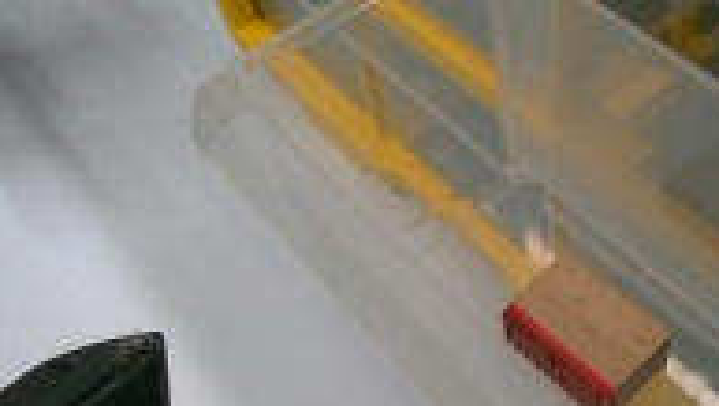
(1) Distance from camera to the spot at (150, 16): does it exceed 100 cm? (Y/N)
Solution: N
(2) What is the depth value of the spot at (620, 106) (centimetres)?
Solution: About 17.7 cm
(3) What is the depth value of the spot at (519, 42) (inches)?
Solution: About 7.7 in
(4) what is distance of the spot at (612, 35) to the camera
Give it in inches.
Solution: About 6.6 in
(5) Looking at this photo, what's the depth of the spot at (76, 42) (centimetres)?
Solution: About 52.8 cm
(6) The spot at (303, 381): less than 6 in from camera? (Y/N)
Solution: N
